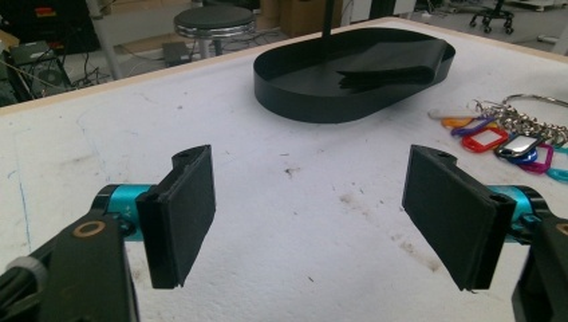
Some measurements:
> Could you estimate how far the keys @ <509, 130> is from the camera? Roughly is fine.
~27 cm
> Tell me the distance from the viewpoint to the spot at pixel <81, 32>. Roughly is fine.
~204 cm
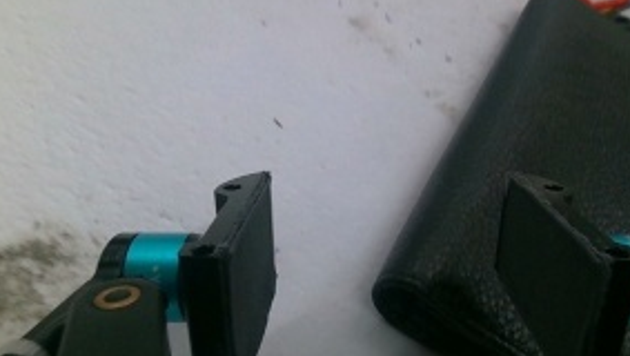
> Could you estimate how far the spot at pixel <562, 208> is from the camera? Roughly is fine.
~8 cm
> Tell me the distance from the viewpoint to the wallet @ <586, 127>. Roughly is fine.
~16 cm
